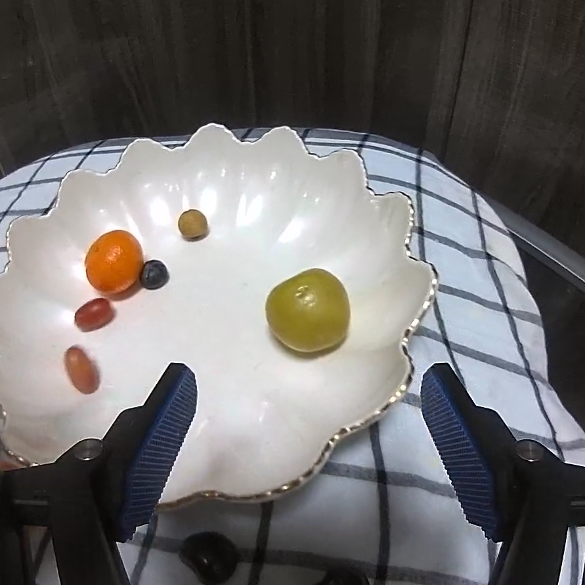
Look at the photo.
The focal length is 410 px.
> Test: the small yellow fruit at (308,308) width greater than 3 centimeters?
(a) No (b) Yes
(b)
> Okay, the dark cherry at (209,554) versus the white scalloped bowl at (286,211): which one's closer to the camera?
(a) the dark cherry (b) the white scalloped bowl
(a)
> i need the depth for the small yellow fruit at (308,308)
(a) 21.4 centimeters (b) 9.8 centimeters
(a)
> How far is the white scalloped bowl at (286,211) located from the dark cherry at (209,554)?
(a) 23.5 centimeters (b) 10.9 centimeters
(a)
